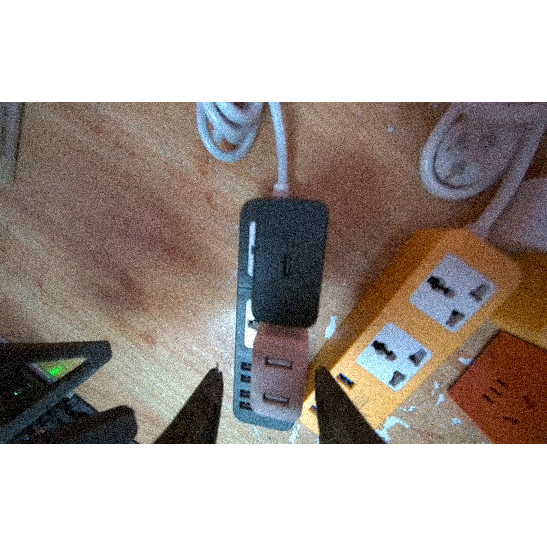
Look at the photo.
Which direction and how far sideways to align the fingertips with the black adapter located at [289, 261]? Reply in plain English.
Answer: 0.011 m to the right to line up with the black adapter located at [289, 261].
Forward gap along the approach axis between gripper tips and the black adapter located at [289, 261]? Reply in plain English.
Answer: About 0.032 m along the axis.
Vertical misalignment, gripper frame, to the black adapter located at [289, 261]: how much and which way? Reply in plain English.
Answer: Should be 0.045 m up.
